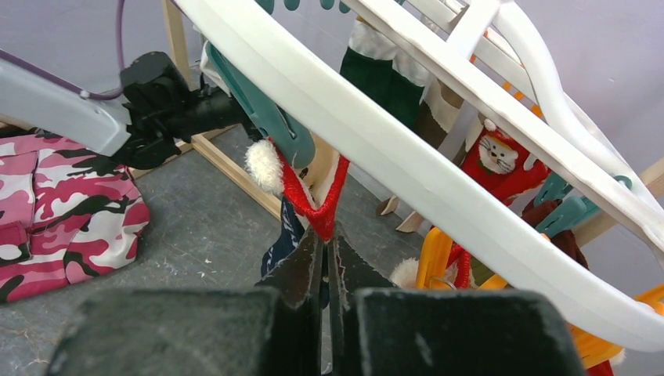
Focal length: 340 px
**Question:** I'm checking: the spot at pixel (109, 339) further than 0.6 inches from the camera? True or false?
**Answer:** True

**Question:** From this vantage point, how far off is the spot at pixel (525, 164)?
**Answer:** About 15.6 inches

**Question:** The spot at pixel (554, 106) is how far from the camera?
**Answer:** About 9.2 inches

